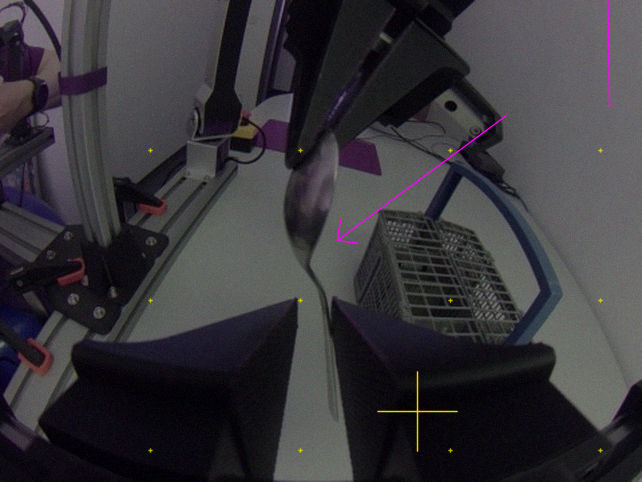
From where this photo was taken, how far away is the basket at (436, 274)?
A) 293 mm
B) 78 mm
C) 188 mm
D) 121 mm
A)

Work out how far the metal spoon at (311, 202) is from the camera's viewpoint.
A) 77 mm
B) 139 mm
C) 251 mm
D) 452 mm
A)

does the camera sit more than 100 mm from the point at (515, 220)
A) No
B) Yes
B)

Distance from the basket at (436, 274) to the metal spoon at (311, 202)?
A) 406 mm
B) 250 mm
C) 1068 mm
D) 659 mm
B)

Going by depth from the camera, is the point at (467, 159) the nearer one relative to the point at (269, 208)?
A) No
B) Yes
A)

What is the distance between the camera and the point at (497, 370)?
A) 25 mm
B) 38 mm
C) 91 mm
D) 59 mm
B)

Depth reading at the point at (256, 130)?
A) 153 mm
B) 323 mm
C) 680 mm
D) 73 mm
C)

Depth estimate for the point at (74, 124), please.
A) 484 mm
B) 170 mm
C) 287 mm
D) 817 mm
B)

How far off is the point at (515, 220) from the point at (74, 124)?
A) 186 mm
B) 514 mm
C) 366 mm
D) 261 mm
C)

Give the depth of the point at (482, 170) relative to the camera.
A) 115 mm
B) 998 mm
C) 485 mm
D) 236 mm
B)

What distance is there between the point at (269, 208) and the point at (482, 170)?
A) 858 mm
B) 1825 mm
A)

